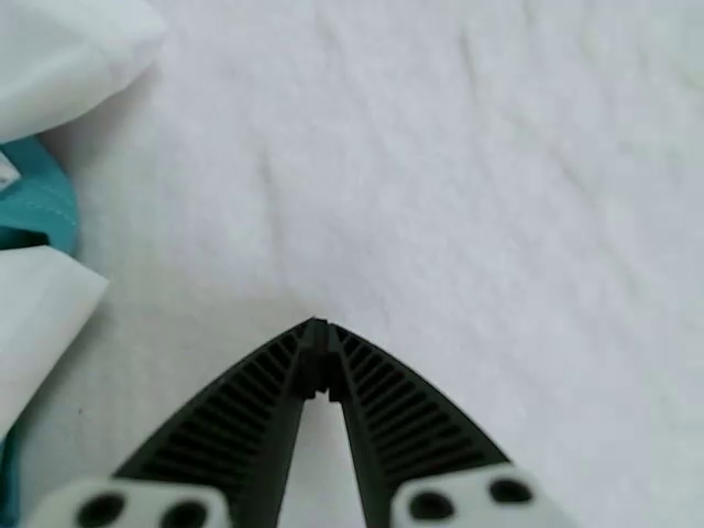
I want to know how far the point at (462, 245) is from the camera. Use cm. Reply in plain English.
The camera is separated from the point at (462, 245) by 13.4 cm.
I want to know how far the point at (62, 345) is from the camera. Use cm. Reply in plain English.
The camera is separated from the point at (62, 345) by 12.5 cm.
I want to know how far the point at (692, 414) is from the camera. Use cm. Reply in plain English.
The camera is separated from the point at (692, 414) by 12.6 cm.
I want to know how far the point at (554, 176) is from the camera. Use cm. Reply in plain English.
The camera is separated from the point at (554, 176) by 13.1 cm.
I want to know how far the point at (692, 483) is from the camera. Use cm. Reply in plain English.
The camera is separated from the point at (692, 483) by 12.6 cm.
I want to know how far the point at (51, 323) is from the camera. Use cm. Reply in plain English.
The camera is separated from the point at (51, 323) by 12.3 cm.
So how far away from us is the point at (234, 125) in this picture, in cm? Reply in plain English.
The distance from the camera to the point at (234, 125) comes out to 14.1 cm.
